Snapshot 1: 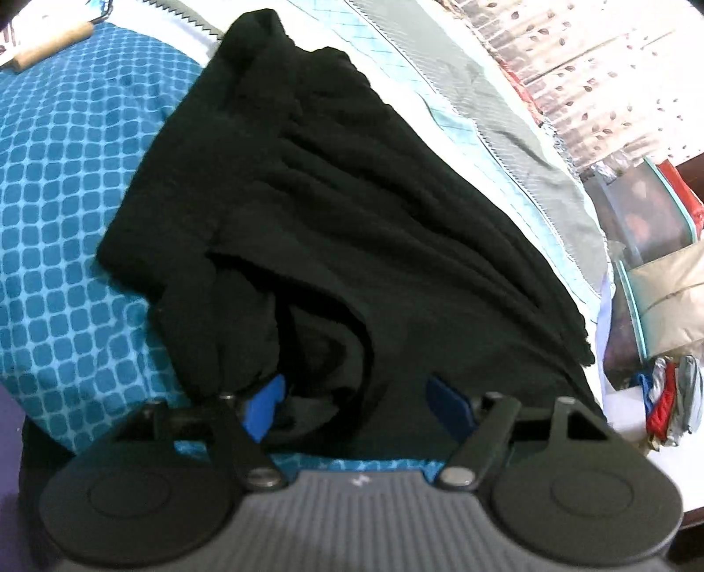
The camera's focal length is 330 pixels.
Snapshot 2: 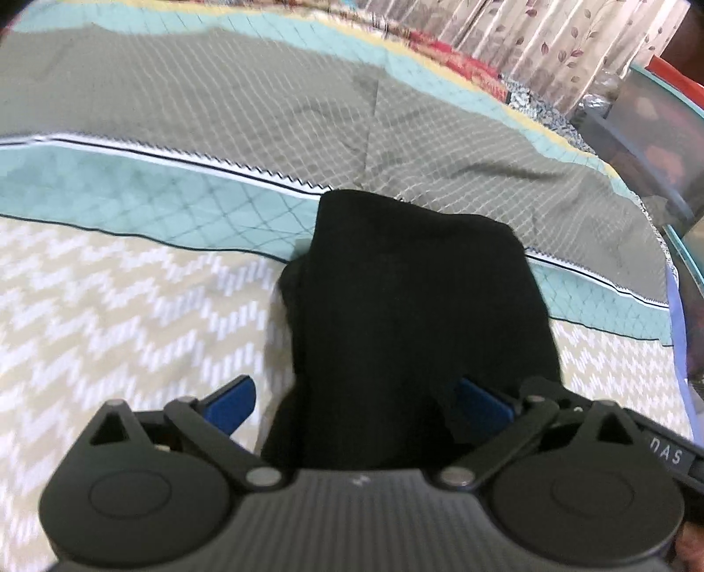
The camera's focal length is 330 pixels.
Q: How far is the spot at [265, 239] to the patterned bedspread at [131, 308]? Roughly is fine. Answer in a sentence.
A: I'd say 12 centimeters.
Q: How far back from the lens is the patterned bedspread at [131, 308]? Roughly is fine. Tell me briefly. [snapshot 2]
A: Roughly 18 centimeters.
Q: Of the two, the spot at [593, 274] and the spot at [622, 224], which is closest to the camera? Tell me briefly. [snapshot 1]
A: Looks like the spot at [593, 274].
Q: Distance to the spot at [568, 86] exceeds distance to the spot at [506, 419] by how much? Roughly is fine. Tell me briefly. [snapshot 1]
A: About 86 centimeters.
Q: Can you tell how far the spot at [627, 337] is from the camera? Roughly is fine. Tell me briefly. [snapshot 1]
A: Approximately 75 centimeters.
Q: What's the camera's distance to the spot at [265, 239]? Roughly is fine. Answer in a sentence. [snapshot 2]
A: The camera is 25 centimeters from the spot at [265, 239].
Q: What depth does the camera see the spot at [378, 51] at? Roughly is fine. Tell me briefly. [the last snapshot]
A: Estimated at 37 centimeters.
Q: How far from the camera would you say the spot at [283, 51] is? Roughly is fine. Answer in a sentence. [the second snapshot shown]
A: It's 31 centimeters away.
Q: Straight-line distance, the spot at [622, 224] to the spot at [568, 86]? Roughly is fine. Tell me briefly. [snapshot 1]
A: About 62 centimeters, straight-line.
